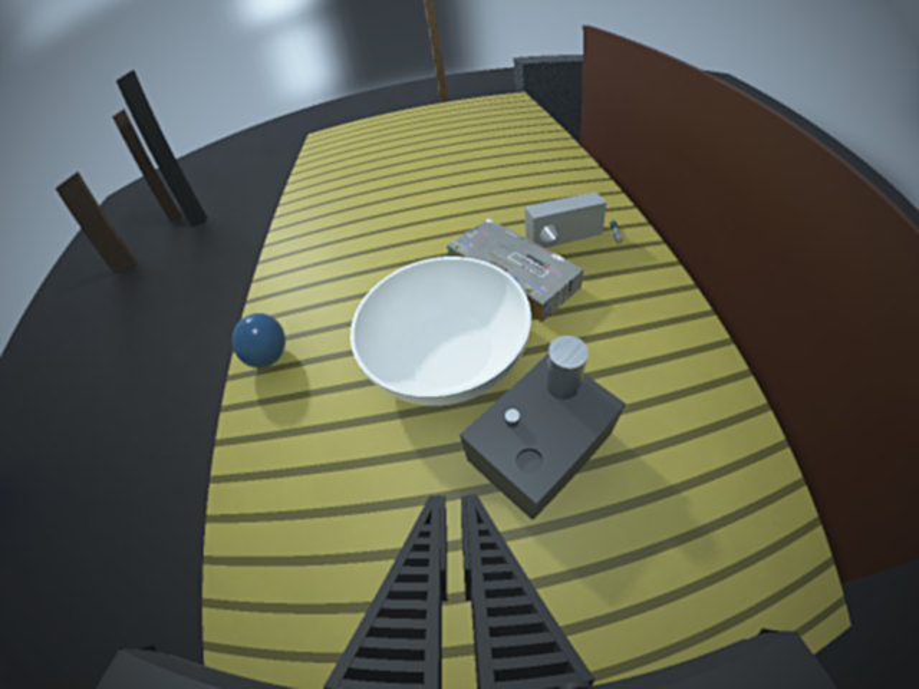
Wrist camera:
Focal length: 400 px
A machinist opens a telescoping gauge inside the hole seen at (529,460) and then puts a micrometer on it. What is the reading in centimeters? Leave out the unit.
2

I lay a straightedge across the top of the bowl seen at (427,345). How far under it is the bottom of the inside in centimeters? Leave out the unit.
5

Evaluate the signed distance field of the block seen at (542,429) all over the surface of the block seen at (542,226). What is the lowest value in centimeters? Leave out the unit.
21

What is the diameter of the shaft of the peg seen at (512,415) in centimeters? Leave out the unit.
1

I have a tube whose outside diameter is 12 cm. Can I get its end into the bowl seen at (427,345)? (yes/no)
yes

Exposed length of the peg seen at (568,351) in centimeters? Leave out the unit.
5

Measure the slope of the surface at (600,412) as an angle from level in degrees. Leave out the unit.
0

